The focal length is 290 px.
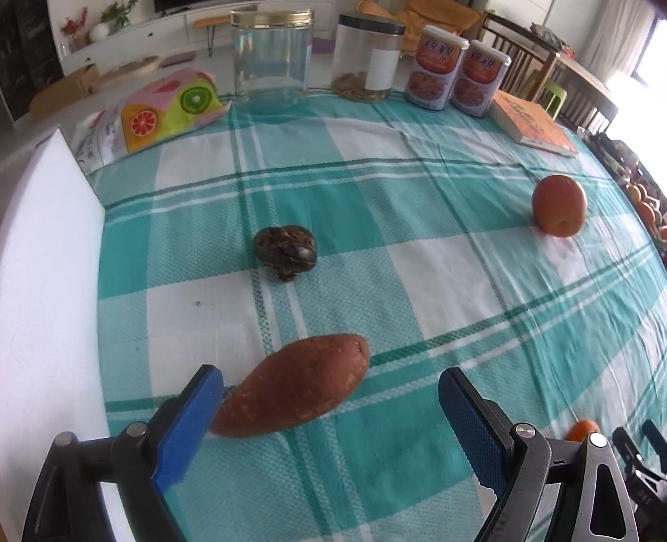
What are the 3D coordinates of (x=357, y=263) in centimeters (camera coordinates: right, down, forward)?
(1.6, -0.5, 20.2)

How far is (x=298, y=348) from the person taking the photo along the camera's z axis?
5.25 inches

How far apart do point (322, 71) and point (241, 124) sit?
0.610 ft

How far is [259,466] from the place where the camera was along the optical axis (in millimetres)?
128

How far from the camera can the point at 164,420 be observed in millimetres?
67

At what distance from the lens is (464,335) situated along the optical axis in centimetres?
18.4

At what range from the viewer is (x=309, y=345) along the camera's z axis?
134mm

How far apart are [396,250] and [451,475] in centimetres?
16.0

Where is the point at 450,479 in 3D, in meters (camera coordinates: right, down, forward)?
(0.072, 0.125, 0.133)

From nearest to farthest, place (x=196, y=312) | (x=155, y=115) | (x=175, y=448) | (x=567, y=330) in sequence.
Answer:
1. (x=175, y=448)
2. (x=196, y=312)
3. (x=567, y=330)
4. (x=155, y=115)

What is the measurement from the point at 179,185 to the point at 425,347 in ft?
0.76

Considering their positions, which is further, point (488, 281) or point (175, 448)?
point (488, 281)

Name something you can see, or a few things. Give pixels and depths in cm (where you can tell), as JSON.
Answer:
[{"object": "red-orange apple", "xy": [560, 206], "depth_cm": 21.8}, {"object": "white board", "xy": [40, 269]}, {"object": "reddish-brown sweet potato", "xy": [292, 387], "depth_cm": 12.3}]

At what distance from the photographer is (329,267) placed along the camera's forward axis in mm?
197

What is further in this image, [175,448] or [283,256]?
[283,256]

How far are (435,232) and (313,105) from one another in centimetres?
21.2

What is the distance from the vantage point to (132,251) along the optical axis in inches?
7.18

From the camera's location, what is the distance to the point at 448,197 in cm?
25.3
